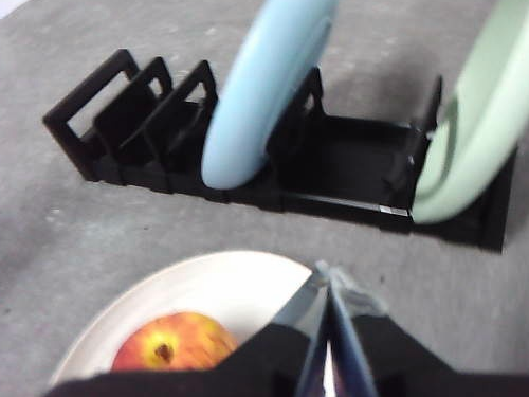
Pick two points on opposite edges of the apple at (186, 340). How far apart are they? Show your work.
Real size ≈ 6.3 cm
Endpoints: (124, 340), (235, 340)
Apparent size = 235 - 124 = 111 px
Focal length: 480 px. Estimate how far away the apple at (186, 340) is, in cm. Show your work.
Depth = focal length × real size / apparent size = 480 × 6.3 / 111 = 27.2 cm
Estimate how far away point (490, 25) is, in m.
0.359
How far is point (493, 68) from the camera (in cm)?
32.7
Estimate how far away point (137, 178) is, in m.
0.452
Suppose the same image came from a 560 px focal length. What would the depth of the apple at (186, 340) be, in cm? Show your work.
Depth = focal length × real size / apparent size = 560 × 6.3 / 111 = 31.8 cm
